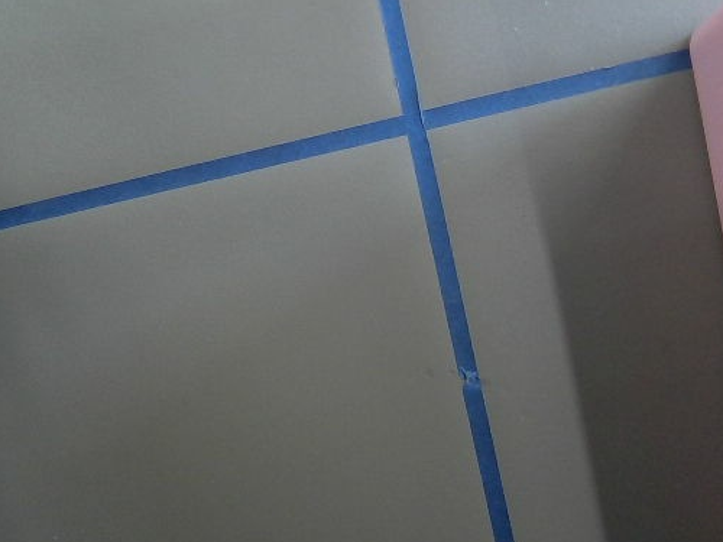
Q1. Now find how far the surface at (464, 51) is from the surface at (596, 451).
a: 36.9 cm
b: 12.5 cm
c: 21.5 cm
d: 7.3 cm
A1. c

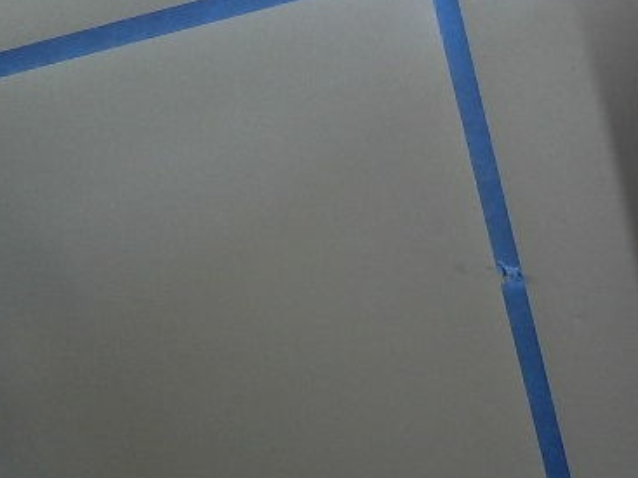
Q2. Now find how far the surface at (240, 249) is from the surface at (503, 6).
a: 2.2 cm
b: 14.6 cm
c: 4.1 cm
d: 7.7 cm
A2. b

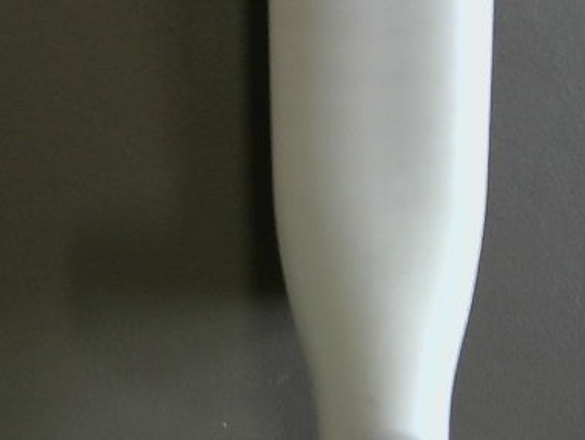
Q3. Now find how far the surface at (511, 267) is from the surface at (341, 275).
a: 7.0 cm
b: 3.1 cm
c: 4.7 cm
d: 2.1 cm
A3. a

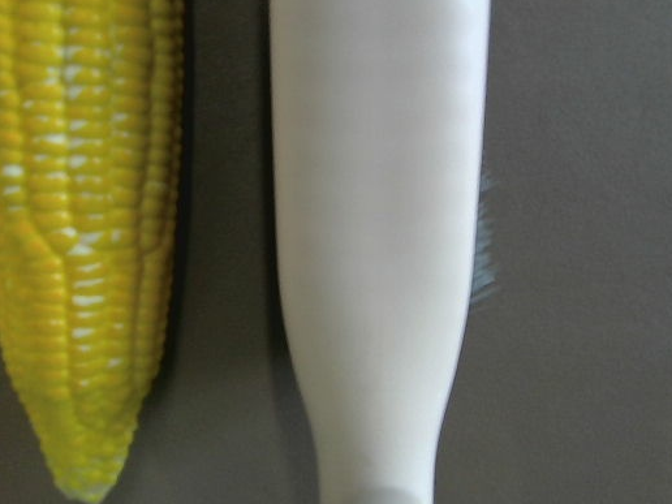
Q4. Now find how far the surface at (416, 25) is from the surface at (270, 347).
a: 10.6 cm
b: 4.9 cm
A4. a

